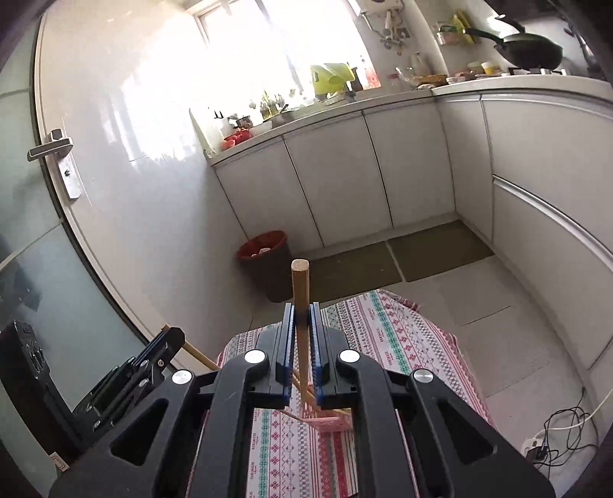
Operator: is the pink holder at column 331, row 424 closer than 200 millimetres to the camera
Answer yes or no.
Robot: No.
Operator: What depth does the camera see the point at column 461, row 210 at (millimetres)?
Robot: I'd estimate 1062 millimetres.
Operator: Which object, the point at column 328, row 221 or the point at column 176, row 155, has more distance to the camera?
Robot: Probably the point at column 328, row 221.
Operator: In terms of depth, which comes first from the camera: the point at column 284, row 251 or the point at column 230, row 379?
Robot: The point at column 230, row 379 is closest.
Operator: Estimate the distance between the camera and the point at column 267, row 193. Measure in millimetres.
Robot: Roughly 1177 millimetres from the viewpoint.
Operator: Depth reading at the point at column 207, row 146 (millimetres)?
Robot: Close to 1061 millimetres.
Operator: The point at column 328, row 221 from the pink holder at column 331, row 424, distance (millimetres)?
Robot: Roughly 1031 millimetres.
